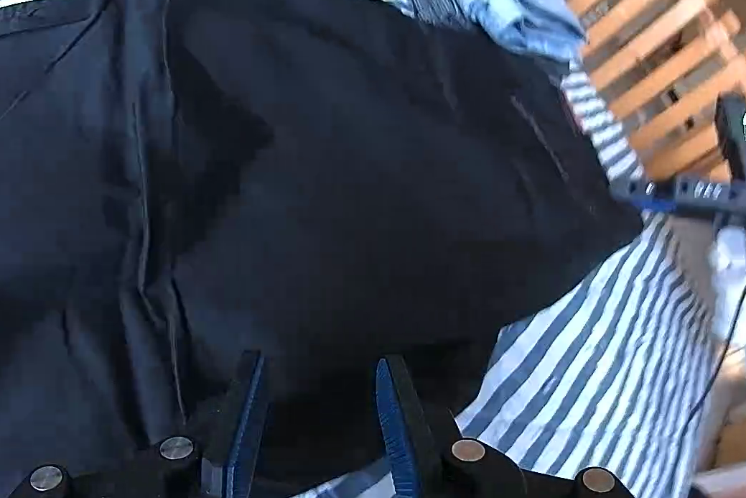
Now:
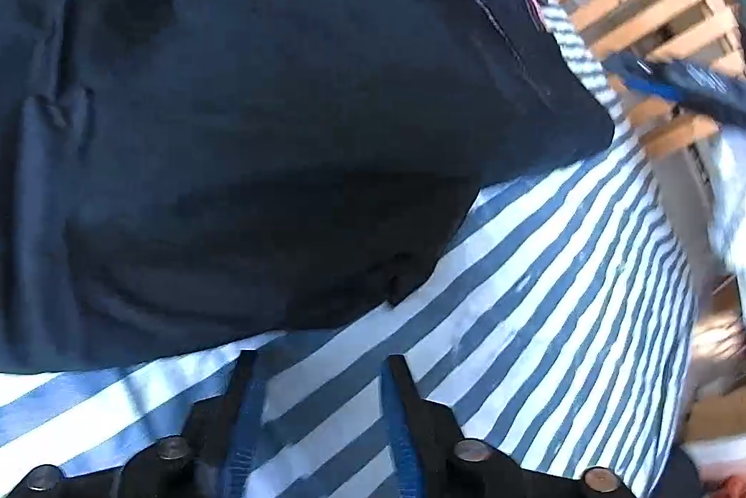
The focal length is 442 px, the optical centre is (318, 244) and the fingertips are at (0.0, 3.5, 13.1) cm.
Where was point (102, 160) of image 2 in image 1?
[198, 353]
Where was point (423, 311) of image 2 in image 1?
[469, 426]
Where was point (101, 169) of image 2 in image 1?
[199, 362]
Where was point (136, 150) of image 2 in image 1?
[227, 345]
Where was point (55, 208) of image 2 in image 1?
[172, 405]
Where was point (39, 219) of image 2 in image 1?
[160, 417]
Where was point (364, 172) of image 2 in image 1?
[417, 332]
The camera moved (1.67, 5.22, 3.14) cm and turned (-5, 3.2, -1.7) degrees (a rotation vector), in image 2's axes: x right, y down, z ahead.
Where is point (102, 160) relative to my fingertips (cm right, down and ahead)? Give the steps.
Same point in image 1: (198, 353)
Lens distortion: too large to triangulate
Estimated depth ≈ 12.5 cm
Right of the camera ≈ -6.8 cm
Down from the camera ≈ -2.6 cm
Offset = (right, down, depth) − fingertips = (-6.8, -2.6, 12.5) − (0.0, 3.5, 13.1) = (-6.8, -6.1, -0.6) cm
Would the fingertips close on that exact spot? no
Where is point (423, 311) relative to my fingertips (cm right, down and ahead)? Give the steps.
Same point in image 1: (469, 426)
Lens distortion: too large to triangulate
Estimated depth ≈ 19.6 cm
Right of the camera ≈ 4.8 cm
Down from the camera ≈ 3.1 cm
Offset = (right, down, depth) − fingertips = (4.8, 3.1, 19.6) − (0.0, 3.5, 13.1) = (4.8, -0.4, 6.5) cm
Would the fingertips close on that exact spot? no
